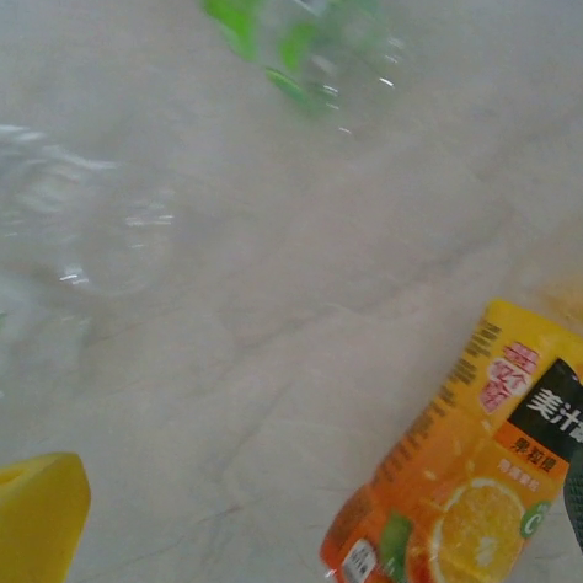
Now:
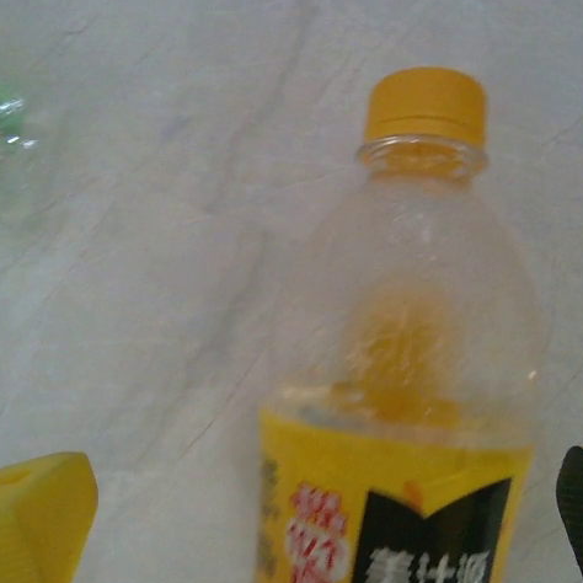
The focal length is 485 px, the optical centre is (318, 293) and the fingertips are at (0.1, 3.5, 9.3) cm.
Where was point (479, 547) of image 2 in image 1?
out of view
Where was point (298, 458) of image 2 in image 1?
[518, 329]
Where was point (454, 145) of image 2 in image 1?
out of view
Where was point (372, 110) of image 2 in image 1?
out of view
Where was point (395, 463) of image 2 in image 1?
[579, 350]
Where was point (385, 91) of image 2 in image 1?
out of view
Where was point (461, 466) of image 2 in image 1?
out of view
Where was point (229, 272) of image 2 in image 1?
[475, 222]
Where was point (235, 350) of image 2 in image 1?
[456, 271]
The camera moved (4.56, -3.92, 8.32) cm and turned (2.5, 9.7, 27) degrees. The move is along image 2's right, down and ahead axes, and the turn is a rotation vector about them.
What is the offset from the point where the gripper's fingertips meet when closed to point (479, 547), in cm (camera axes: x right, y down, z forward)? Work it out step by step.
In image 1: out of view, so can't triangulate
Depth ≈ 9.0 cm
Right of the camera = (x - centre x) * depth / focal length = (479 - 318) * 9.0 / 485 = 3.0 cm
Down from the camera = (y - centre y) * depth / focal length = (547 - 293) * 9.0 / 485 = 4.7 cm
From the fingertips = (right, down, depth) - fingertips = (3.0, 4.7, 9.0) - (0.1, 3.5, 9.3) = (2.9, 1.2, -0.3) cm
Between the fingers? maybe
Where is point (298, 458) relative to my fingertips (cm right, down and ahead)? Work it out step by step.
In image 1: (518, 329)
Lens distortion: small
Without the rotation = (518, 329) rotated by (-2.5, -9.7, -27) degrees = (430, 276)
Shift in y = 276 - 458 = -182 px
Pixels from centre = 276 - 293 = -17 px
Depth = (focal length * move down - pixels from centre * move ahead) / shift = (485 * (-3.92) - (-17) * 8.32) / (-182) = (-1901.2 - (-141.44)) / (-182) = -1759.76 / (-182) = 9.7 cm
Right of the camera = (x - centre x) * depth / focal length = (298 - 318) * 9.7 / 485 = -0.4 cm
Down from the camera = (y - centre y) * depth / focal length = (458 - 293) * 9.7 / 485 = 3.3 cm
From the fingertips = (right, down, depth) - fingertips = (-0.4, 3.3, 9.7) - (0.1, 3.5, 9.3) = (-0.5, -0.2, 0.4) cm
Between the fingers? yes
